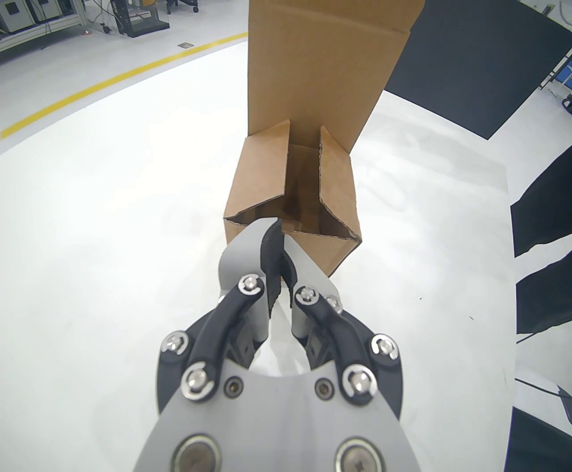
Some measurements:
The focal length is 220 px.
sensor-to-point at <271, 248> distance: 10 cm
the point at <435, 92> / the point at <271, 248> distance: 107 cm
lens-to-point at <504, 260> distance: 24 cm
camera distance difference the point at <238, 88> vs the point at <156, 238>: 15 cm
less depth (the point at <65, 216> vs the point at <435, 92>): the point at <65, 216>
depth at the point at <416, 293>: 20 cm
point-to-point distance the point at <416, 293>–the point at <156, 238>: 26 cm
